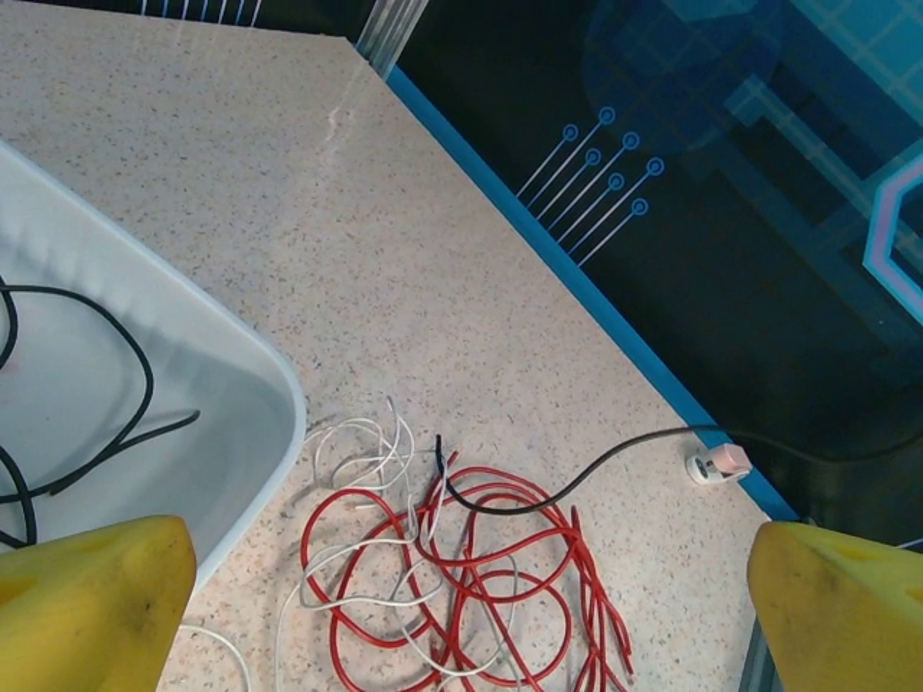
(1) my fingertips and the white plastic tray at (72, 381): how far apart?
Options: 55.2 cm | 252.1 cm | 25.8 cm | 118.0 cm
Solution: 25.8 cm
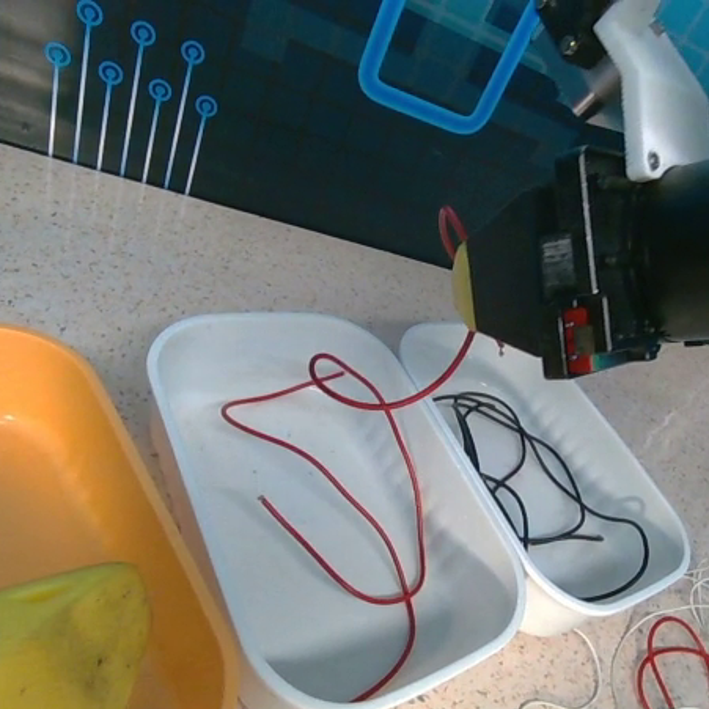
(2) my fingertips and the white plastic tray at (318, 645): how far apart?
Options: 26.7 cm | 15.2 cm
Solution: 26.7 cm
